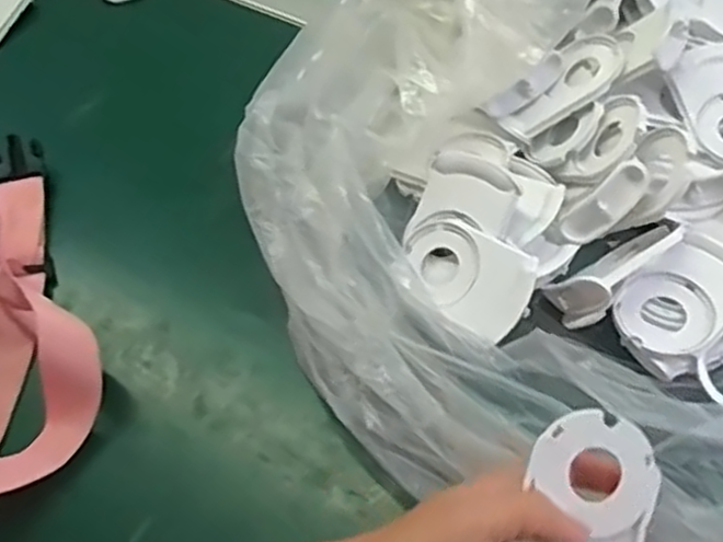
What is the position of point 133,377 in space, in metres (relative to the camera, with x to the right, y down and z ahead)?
(-0.132, 0.062, 0.442)

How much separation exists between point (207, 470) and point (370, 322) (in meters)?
0.118

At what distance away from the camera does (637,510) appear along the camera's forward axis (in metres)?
0.330

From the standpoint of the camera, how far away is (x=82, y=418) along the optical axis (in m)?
0.407

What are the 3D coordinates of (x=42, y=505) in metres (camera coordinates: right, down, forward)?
(-0.170, 0.125, 0.406)

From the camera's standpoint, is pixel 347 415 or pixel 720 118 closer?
pixel 347 415

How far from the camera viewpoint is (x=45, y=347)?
402 mm

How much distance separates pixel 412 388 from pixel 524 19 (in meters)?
0.253

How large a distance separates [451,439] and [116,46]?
0.424m

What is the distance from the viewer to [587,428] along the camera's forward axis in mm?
331

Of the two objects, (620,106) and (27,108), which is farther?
(27,108)

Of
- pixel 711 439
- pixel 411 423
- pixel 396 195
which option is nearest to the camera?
pixel 711 439

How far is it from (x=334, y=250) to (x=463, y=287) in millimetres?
78

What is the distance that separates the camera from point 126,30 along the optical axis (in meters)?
0.625

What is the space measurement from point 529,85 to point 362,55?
11.0 cm

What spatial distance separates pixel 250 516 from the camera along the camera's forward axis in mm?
398

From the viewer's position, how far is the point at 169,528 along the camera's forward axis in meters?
0.394

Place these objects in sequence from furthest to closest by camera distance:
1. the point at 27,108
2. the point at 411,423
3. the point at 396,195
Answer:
the point at 27,108, the point at 396,195, the point at 411,423

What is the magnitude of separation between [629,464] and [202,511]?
8.46 inches

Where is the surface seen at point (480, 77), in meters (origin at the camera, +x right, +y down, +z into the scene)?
(0.073, -0.119, 0.471)

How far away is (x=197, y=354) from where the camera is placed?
0.454 metres

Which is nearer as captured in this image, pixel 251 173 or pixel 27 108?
pixel 251 173

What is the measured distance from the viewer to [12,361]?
45.0 cm
